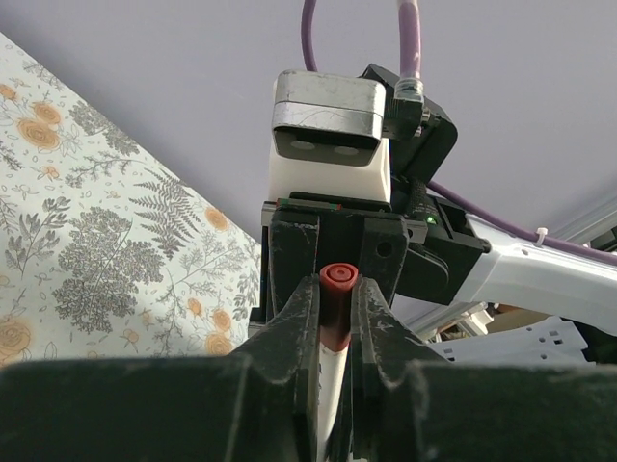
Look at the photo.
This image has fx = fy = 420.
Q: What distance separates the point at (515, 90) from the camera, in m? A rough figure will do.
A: 0.55 meters.
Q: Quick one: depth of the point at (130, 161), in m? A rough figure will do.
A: 0.56 meters.
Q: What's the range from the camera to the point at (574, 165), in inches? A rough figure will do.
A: 24 inches.
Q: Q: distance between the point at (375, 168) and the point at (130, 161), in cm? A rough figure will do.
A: 46 centimeters.
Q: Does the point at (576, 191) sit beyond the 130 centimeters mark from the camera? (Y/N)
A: N.
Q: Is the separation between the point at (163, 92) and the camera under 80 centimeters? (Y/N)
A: Y.
